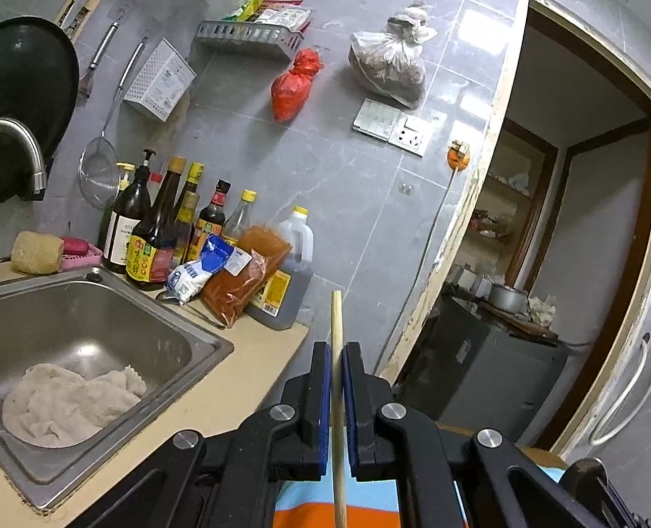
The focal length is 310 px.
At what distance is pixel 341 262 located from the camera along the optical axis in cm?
69.7

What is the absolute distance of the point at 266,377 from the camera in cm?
45.5

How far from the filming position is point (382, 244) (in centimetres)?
68.2

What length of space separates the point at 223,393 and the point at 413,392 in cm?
132.1

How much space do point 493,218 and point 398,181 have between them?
155.6cm

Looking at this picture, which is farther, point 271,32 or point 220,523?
point 271,32

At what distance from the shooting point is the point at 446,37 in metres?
0.595

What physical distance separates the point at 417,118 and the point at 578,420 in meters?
1.037

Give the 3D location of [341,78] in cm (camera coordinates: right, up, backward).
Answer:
(3.4, 44.4, -64.9)

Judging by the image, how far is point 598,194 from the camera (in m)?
1.130

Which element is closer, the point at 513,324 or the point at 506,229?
the point at 513,324

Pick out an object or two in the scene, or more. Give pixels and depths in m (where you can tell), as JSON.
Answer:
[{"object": "steel sink", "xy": [219, 350], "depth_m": 0.466}, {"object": "pale wooden chopstick", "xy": [339, 451], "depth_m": 0.097}, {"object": "black wok", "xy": [2, 98]}, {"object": "crumpled cloth", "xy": [72, 400]}, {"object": "faucet", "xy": [3, 125]}]

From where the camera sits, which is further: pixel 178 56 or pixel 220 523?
pixel 178 56

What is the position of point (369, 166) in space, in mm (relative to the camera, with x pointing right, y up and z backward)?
(98, 217, -664)

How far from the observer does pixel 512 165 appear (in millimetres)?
1795

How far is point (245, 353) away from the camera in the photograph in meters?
0.500

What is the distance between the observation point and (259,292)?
2.066ft

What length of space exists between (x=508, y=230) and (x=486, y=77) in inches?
60.28
